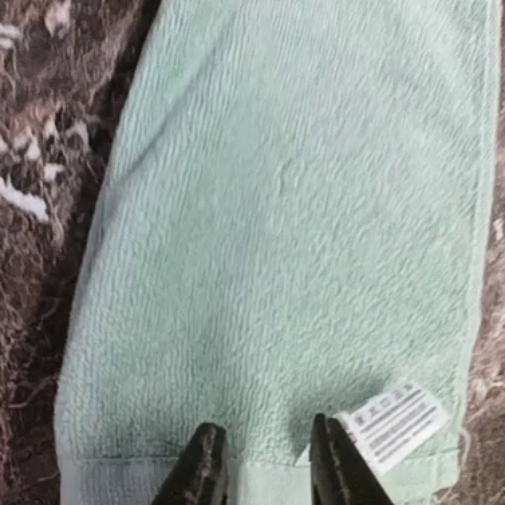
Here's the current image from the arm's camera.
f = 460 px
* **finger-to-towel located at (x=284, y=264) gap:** 0.054 meters
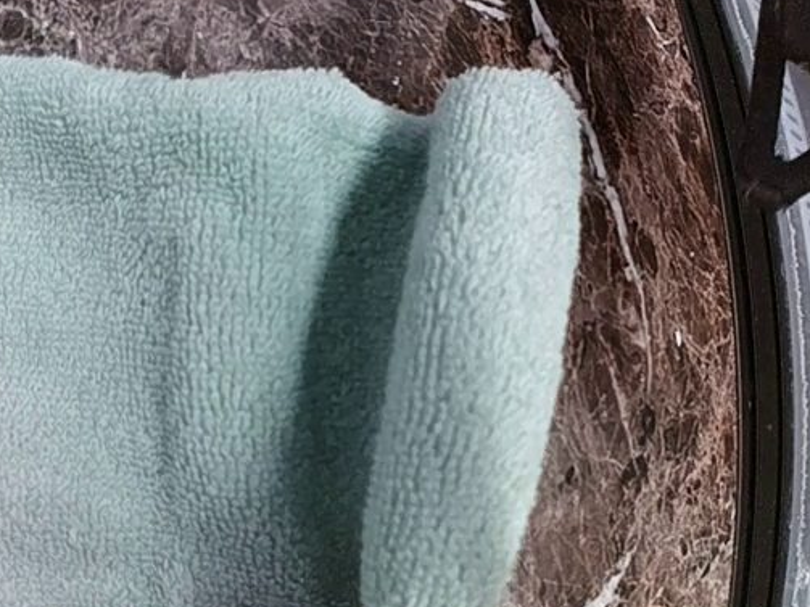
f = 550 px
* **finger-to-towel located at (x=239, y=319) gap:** 0.059 meters
